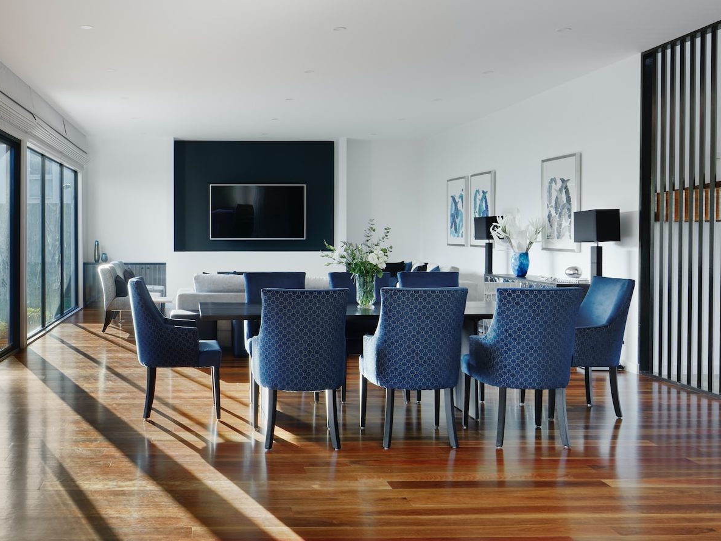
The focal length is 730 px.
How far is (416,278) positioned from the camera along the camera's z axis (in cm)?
556

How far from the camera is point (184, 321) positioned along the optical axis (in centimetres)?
508

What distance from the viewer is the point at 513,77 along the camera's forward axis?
7.04 meters

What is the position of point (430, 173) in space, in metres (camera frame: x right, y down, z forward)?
(1.08, -1.50, 11.41)

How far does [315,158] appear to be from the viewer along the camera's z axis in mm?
11687

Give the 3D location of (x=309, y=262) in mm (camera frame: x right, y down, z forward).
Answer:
(-821, -122, 11718)

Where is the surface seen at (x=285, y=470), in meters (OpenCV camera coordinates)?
(-0.37, 0.98, 3.59)

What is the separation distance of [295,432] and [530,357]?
1.43 metres

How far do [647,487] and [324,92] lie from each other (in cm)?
551

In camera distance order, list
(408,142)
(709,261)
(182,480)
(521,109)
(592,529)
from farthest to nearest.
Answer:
(408,142)
(521,109)
(709,261)
(182,480)
(592,529)

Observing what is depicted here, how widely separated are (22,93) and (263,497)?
213 inches

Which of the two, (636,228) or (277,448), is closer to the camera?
(277,448)

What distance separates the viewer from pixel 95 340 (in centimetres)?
793

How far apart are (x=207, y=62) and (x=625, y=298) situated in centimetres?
397

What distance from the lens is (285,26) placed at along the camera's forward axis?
207 inches

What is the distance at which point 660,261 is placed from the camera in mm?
5984

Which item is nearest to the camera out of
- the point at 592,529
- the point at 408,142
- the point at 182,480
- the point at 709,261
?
the point at 592,529

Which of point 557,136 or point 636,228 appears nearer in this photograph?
point 636,228

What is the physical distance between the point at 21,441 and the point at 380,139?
848 cm

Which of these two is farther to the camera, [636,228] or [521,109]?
[521,109]

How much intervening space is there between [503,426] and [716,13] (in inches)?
129

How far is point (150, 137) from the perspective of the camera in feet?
37.3

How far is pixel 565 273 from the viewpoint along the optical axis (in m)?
7.18
